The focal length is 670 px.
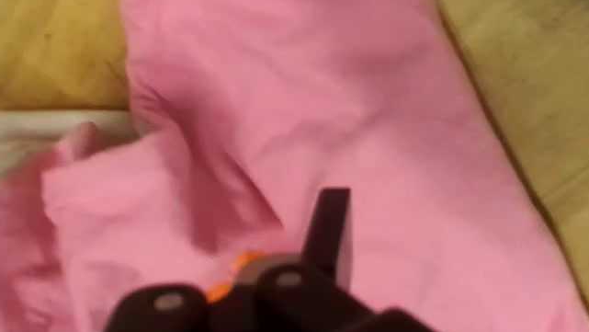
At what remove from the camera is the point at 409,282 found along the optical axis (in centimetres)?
29.3

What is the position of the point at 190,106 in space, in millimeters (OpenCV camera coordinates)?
(-41, -24, 281)

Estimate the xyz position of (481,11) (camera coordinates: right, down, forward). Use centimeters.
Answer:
(7.0, -5.8, 24.2)

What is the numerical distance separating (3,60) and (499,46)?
0.666ft

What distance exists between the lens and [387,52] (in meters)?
0.24

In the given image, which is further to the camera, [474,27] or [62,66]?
[62,66]

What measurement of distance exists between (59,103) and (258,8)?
11.1 centimetres

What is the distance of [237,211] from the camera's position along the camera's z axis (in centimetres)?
28.5

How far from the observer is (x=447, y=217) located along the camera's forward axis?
0.27 meters

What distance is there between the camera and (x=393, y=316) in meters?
0.10

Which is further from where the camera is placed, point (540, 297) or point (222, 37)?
point (540, 297)

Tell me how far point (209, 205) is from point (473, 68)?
119 mm

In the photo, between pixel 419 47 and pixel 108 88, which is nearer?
pixel 419 47

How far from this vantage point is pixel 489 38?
24.8cm

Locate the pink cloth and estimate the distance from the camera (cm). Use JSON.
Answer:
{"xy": [332, 61], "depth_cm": 24.9}

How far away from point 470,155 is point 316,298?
0.16 meters

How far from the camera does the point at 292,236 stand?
0.29m

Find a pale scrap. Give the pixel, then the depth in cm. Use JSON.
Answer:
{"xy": [13, 144], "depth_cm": 32.1}

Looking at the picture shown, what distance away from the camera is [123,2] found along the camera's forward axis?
261mm
